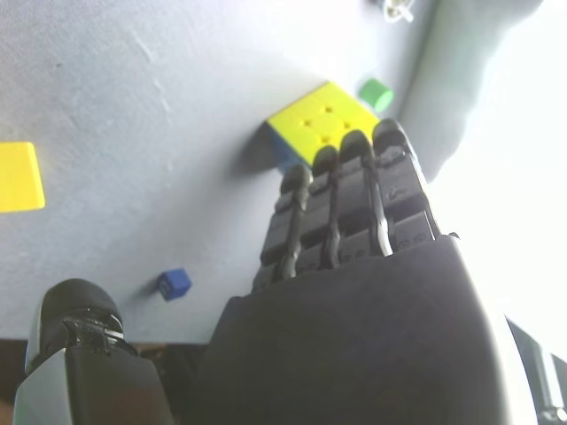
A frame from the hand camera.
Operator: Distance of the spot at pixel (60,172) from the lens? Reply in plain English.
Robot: I'd estimate 21 centimetres.
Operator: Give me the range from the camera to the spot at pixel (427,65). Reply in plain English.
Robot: Its depth is about 43 centimetres.
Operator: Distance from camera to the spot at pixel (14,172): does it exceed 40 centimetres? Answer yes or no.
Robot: No.
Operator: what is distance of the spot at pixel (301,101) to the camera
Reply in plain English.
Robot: About 32 centimetres from the camera.
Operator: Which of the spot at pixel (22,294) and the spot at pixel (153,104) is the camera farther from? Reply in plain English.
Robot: I'd go with the spot at pixel (22,294).
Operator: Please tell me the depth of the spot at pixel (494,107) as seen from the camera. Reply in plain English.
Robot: The spot at pixel (494,107) sits about 40 centimetres away.
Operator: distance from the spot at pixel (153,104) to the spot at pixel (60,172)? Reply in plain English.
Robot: I get 8 centimetres.
